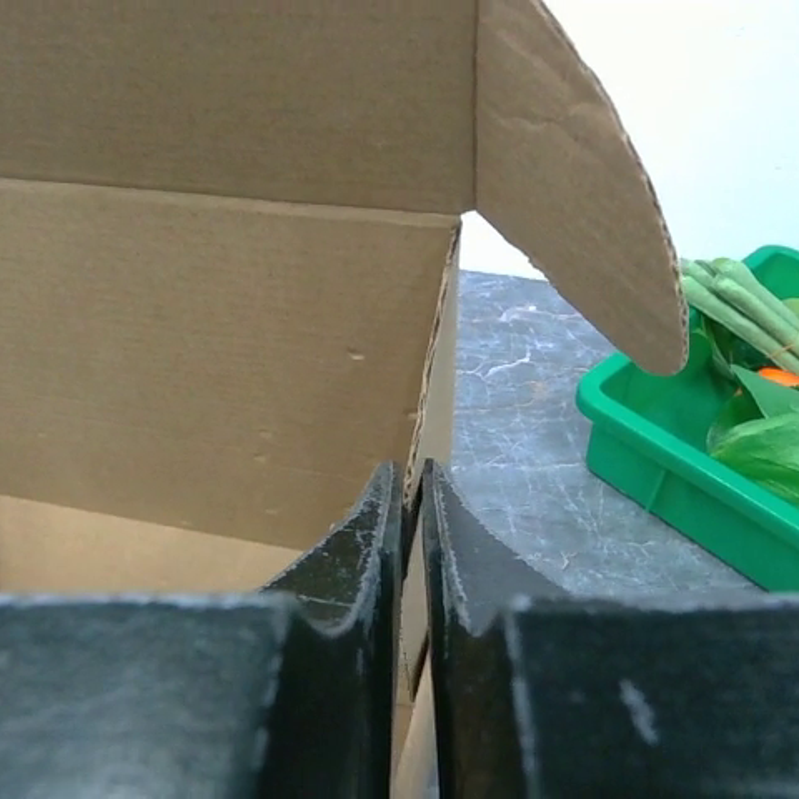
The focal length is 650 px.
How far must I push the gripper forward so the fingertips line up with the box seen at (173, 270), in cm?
5.2 centimetres
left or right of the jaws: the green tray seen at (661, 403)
Right
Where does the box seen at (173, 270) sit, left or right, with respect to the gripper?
Left
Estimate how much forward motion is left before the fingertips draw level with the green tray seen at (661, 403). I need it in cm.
18.2 centimetres
